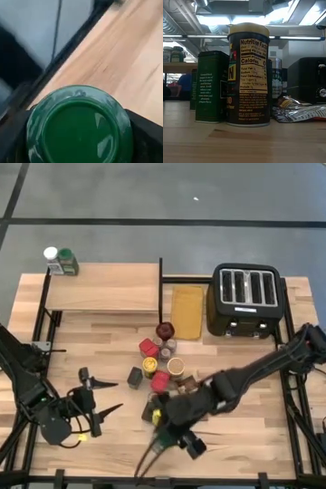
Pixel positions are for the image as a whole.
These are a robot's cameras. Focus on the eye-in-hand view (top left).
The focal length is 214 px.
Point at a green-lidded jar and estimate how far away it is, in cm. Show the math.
Pixel: (79, 137)
Opposite edges: (26, 141), (133, 141)
Apparent span = 133 − 26 = 107 px
Physical span ≈ 4.2 cm
Depth = focal length × physical span ÷ apparent span = 214 × 4.2 ÷ 107 = 8.4 cm
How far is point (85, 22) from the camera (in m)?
0.394
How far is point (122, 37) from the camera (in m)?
0.374
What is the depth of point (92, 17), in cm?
39.9
